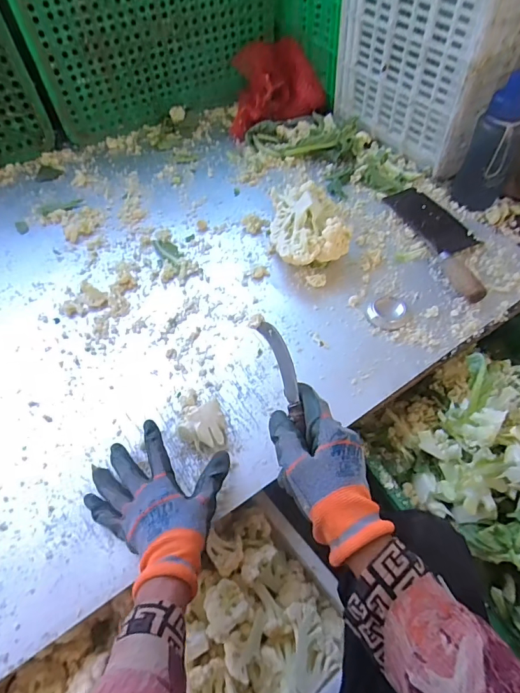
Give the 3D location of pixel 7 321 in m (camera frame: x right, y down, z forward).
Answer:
(-0.385, -0.038, 0.638)

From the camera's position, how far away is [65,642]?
1.459ft

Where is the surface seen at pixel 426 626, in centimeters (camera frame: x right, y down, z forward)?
(11.5, 19.4, 28.9)

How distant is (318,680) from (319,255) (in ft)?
1.713

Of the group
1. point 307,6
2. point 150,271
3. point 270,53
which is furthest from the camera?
point 270,53

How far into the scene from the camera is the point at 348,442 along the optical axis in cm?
35.3

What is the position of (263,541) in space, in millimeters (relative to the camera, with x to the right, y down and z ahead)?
(4, 244, 523)

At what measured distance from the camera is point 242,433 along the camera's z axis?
0.529 meters

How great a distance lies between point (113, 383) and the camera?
22.57 inches

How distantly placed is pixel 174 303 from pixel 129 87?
19.28 inches

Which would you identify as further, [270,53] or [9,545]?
[270,53]

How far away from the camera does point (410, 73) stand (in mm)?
655

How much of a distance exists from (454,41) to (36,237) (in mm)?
718

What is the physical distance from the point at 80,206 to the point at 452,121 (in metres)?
0.643

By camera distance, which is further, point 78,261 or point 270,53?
point 270,53

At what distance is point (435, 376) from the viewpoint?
61.1 centimetres

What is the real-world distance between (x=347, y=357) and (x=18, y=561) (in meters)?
0.459

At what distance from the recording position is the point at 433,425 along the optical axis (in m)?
0.589

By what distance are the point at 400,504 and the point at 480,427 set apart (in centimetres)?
13.5

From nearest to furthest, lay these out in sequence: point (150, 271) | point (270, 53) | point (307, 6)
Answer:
point (150, 271), point (307, 6), point (270, 53)

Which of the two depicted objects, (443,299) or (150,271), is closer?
(443,299)

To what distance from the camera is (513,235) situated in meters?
0.665

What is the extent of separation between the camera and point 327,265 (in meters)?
0.669
